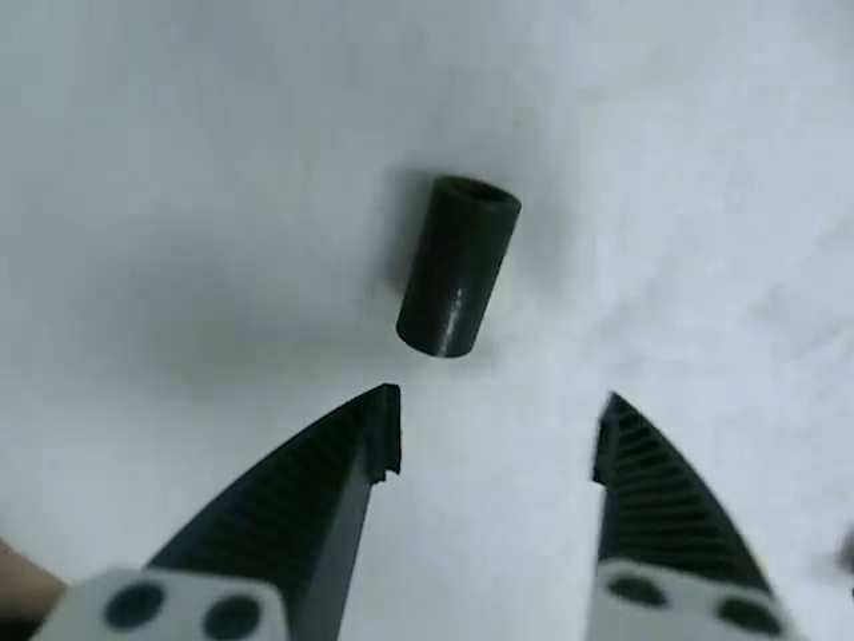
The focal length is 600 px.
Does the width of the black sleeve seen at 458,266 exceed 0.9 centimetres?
yes
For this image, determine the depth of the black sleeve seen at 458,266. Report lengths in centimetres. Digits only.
13.4
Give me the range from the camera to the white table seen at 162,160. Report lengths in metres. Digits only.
0.142
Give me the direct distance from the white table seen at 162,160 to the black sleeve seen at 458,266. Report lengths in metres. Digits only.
0.074
